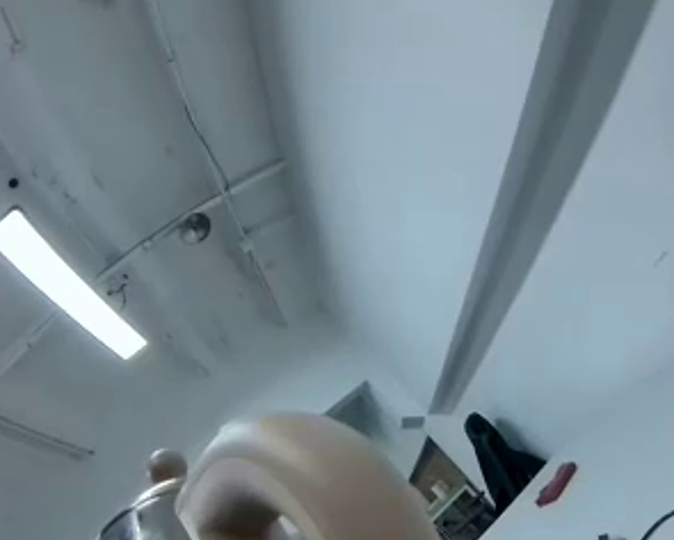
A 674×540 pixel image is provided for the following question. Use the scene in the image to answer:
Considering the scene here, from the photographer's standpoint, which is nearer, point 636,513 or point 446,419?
point 636,513

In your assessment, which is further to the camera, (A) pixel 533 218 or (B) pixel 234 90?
(B) pixel 234 90

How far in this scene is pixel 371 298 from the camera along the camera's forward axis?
2.200m

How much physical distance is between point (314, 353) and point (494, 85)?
264.9cm

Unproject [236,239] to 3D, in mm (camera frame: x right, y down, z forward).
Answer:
(-718, -233, 2581)

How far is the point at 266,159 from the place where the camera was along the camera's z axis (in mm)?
2206

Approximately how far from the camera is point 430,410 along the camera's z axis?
2387 mm

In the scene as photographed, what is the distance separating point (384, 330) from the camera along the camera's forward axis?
2.292 m

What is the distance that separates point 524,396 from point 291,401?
1970 mm

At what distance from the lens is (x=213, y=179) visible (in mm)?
2300

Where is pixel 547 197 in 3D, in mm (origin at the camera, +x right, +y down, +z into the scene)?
(622, -253, 962)

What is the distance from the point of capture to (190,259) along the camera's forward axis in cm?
247.7

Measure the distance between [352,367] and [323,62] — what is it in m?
2.296

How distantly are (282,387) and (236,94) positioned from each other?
2197mm

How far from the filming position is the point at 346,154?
1.592 m

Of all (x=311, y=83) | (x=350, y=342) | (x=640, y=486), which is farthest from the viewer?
(x=350, y=342)

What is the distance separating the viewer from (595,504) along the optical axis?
1.301 feet

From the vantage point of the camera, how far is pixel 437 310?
1.577 meters

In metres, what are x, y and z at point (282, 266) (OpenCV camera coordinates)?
(-0.426, -0.032, 2.789)

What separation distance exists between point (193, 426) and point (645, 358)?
3.235 m

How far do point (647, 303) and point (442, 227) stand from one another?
0.741 meters

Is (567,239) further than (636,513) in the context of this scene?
Yes

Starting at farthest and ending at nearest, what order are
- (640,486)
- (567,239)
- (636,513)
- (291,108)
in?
1. (291,108)
2. (567,239)
3. (640,486)
4. (636,513)
